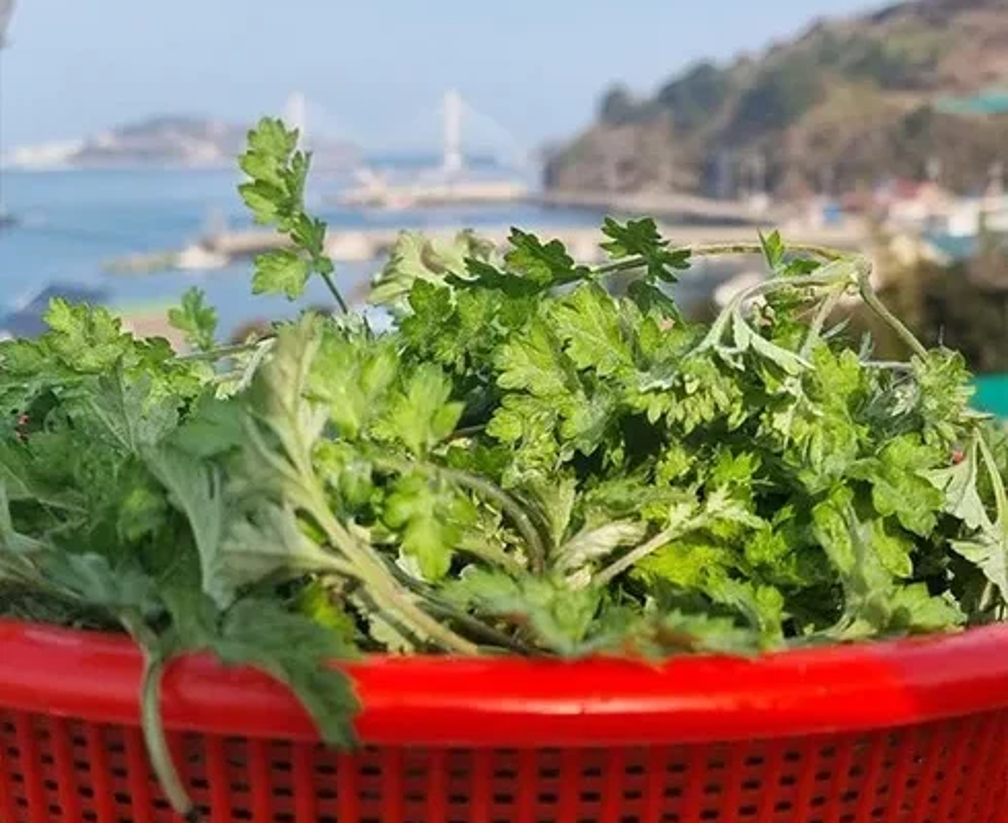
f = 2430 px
I need the actual distance from the serrated green leaf seen at column 593, row 332 to the herb stem seen at column 718, row 254, not the on-screen one. I need it in inches. Return JSON. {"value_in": 3.2}
